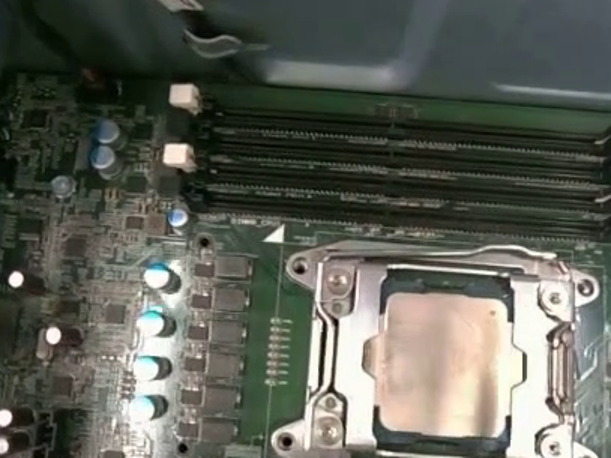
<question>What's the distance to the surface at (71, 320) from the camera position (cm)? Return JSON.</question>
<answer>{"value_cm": 19.2}</answer>
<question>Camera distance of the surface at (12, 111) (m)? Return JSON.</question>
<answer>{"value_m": 0.208}</answer>
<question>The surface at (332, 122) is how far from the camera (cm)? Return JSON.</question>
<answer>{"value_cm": 20.3}</answer>
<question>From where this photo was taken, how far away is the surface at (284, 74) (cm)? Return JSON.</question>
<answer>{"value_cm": 20.9}</answer>
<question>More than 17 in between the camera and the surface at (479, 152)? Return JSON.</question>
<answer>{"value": false}</answer>
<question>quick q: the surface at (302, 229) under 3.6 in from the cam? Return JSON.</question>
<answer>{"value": false}</answer>
